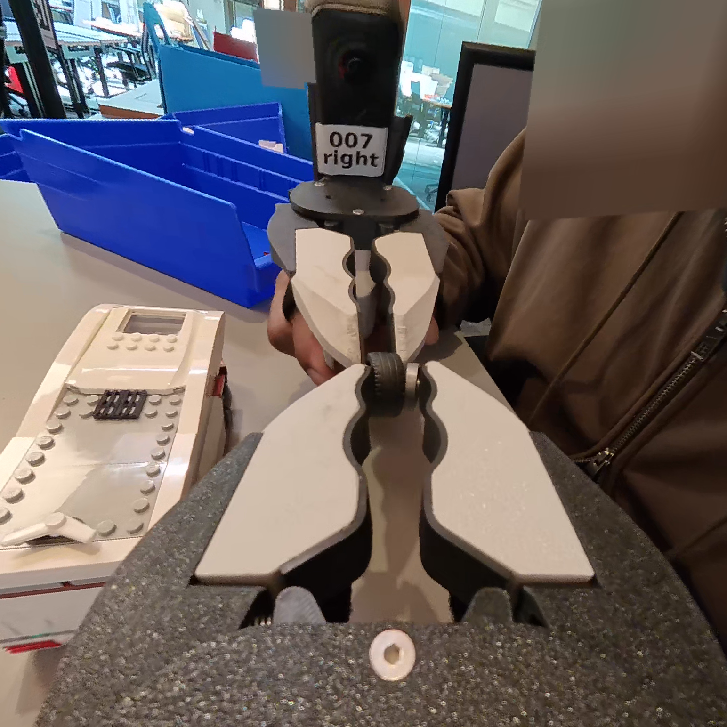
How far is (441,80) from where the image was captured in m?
4.383

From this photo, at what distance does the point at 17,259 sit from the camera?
1.367 feet

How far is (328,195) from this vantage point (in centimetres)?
22.4

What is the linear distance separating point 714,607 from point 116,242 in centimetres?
58.7

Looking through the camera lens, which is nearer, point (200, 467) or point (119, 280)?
point (200, 467)

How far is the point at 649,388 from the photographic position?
23.5 centimetres

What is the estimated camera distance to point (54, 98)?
1230 millimetres

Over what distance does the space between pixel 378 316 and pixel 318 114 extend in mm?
107

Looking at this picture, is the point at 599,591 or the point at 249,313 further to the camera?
the point at 249,313

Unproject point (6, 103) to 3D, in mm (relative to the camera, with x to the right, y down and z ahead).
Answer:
(-1401, -1011, 1737)

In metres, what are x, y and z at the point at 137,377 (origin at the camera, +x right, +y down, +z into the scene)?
(-0.104, 0.008, 0.187)

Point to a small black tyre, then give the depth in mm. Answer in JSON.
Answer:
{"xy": [385, 385], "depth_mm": 128}

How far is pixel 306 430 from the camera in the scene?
95mm

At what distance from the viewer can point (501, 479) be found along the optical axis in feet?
0.252

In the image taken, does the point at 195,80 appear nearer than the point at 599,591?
No

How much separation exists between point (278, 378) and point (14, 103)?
16.968ft

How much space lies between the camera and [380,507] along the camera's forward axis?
232 mm

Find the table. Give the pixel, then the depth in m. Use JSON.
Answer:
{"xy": [2, 258], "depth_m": 0.413}

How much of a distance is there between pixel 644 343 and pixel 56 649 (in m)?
0.357
